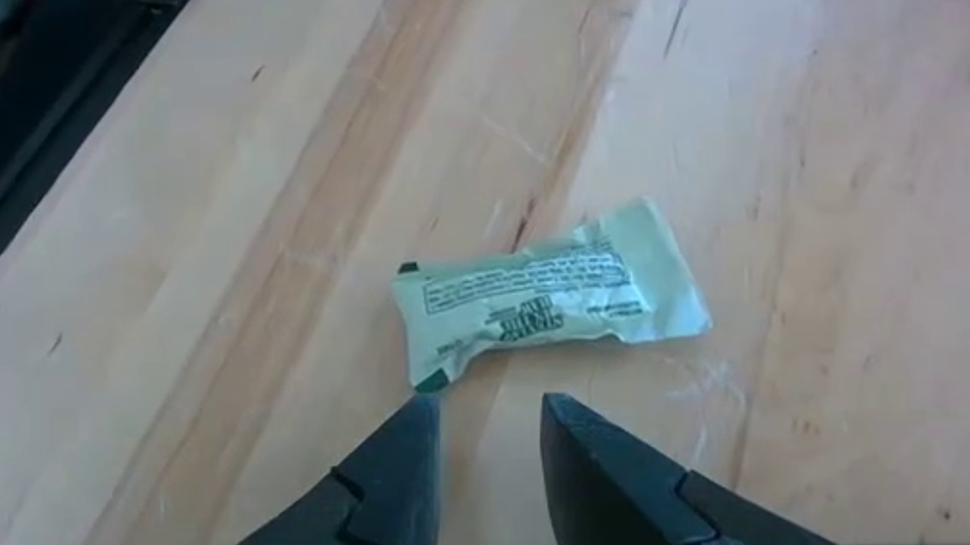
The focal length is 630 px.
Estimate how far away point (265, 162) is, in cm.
16.4
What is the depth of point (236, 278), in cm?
14.8
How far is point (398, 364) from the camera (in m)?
0.130
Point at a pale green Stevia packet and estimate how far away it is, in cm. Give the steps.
Location: (594, 284)
Edges: (405, 322), (684, 263)
Size in the image = √((684 − 405)² + (322 − 263)²) = 285 px
Actual size ≈ 5.6 cm
Depth = focal length × actual size ÷ size in the image = 630 × 5.6 ÷ 285 = 12.4 cm
